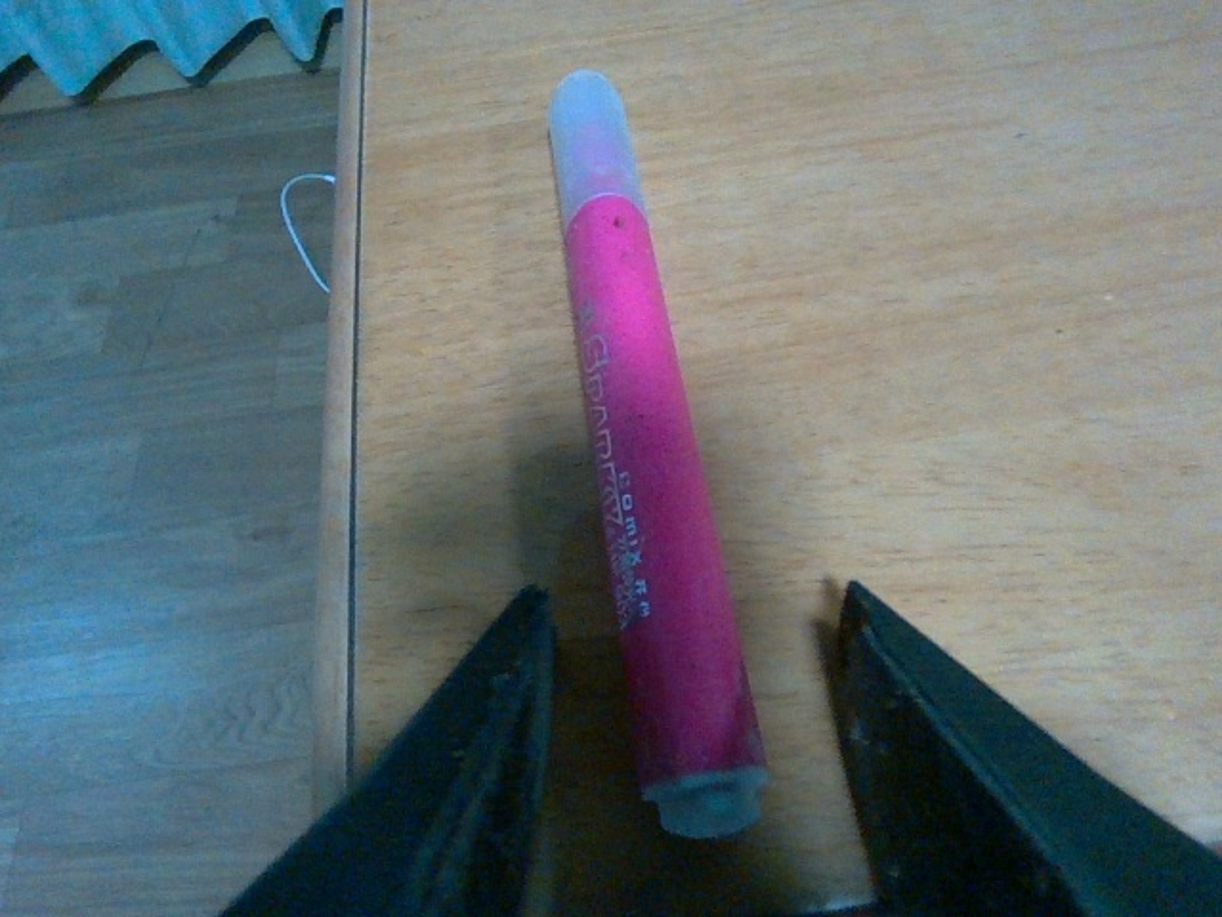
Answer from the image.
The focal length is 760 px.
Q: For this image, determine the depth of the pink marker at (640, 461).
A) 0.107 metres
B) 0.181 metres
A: A)
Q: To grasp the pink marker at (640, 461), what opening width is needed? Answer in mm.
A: 15 millimetres.
